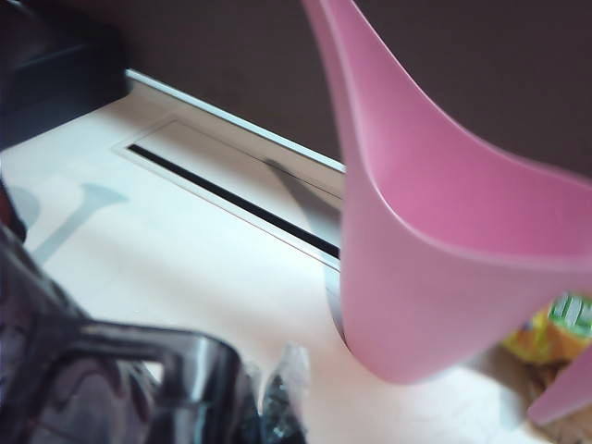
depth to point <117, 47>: 58.1 cm
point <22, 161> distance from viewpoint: 50.0 cm
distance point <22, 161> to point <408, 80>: 45.7 cm
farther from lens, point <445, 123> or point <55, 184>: Point <55, 184>
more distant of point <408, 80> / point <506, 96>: Point <506, 96>
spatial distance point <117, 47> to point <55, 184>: 22.3 cm
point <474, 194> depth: 30.0 cm
